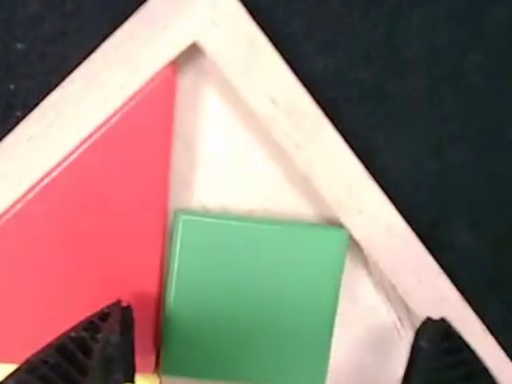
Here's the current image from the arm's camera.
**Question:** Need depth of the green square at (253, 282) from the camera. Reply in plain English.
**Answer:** The depth is 12.0 centimetres.

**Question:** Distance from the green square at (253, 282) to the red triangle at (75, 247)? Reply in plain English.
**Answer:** Best guess: 3.8 centimetres.

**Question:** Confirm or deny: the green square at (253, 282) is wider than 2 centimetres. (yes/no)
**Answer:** Yes.

